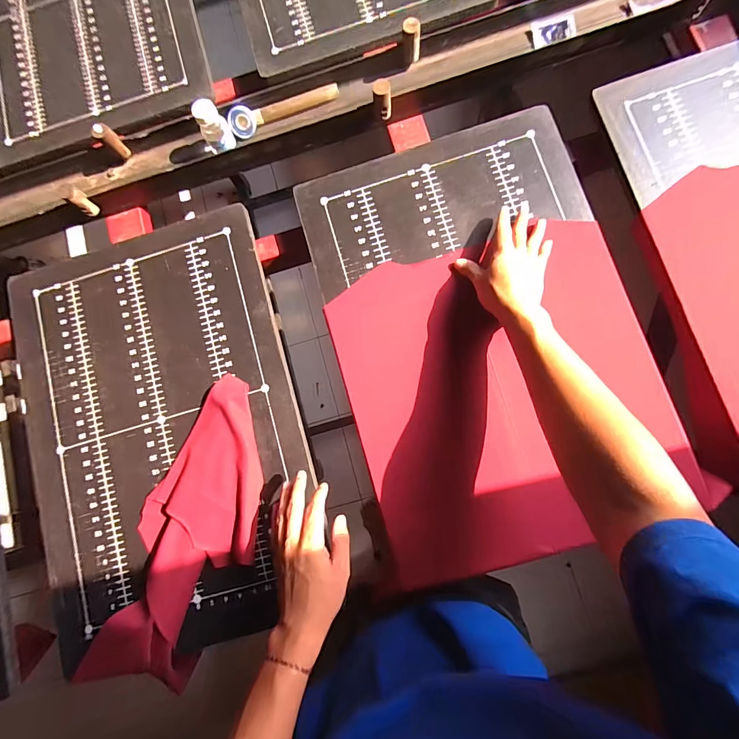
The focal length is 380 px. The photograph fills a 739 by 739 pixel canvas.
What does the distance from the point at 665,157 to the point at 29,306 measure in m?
0.996

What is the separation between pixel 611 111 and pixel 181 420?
2.563ft

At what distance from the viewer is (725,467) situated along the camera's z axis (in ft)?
1.698

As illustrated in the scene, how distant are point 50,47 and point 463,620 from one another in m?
1.141

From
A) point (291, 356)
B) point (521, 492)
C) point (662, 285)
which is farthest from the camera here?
point (291, 356)

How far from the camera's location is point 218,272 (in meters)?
0.575

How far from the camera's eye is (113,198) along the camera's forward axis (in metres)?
0.608

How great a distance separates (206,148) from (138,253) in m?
0.198

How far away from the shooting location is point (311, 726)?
436 mm

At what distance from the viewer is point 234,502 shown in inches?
20.01

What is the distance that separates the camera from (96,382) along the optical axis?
0.575 meters

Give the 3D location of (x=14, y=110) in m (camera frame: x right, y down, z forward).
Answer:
(-0.630, -0.460, 0.668)

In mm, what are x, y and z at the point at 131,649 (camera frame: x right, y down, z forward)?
(-315, 371, 499)

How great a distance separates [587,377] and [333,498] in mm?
1164

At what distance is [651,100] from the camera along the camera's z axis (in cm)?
55.7

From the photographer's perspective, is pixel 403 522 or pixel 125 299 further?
pixel 125 299

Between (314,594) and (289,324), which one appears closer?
(314,594)

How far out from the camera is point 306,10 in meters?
0.626

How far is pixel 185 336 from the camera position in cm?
55.4

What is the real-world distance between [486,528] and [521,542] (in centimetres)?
4.2

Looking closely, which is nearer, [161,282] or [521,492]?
[521,492]

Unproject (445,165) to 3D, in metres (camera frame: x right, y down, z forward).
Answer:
(0.113, -0.305, 0.563)

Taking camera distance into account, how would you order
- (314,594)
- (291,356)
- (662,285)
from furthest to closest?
(291,356), (662,285), (314,594)
